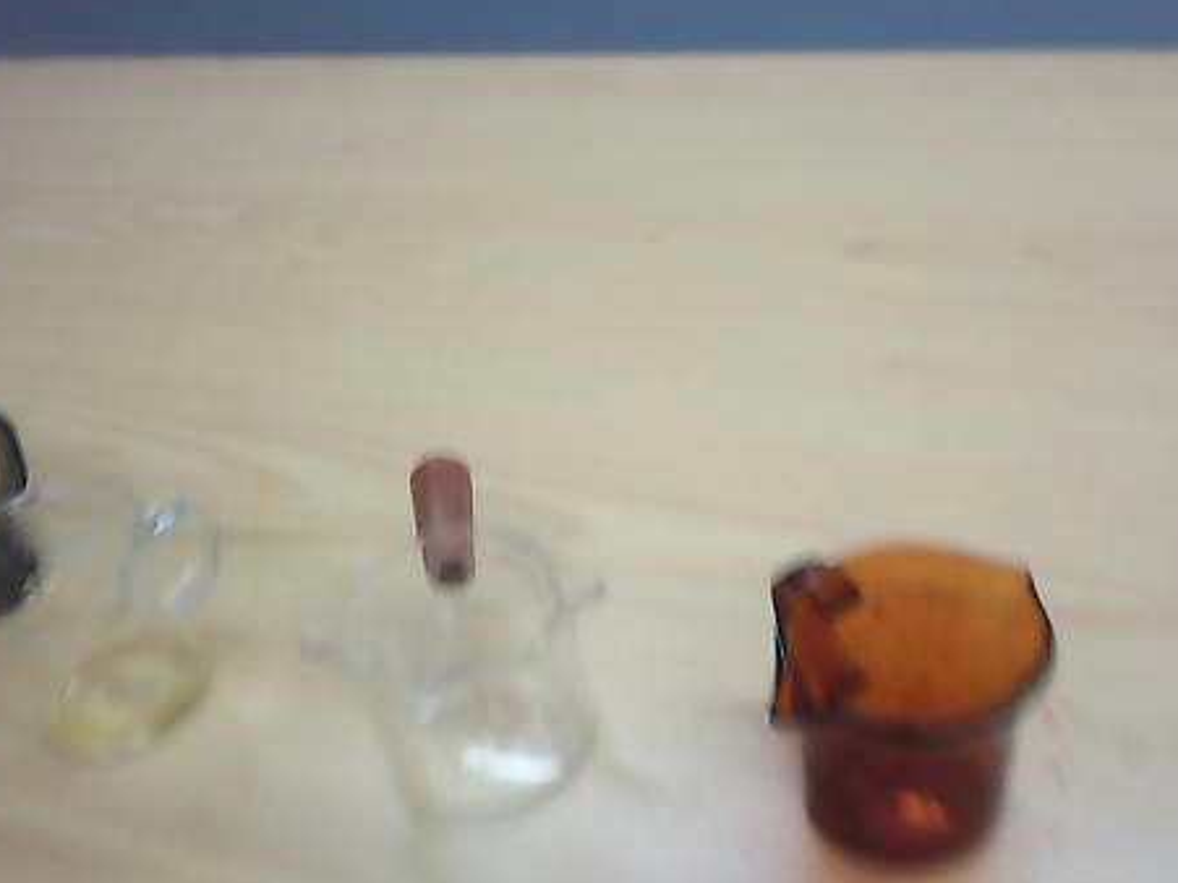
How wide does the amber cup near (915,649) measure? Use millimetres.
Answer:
53mm
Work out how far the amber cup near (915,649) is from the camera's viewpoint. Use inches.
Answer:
10.8in
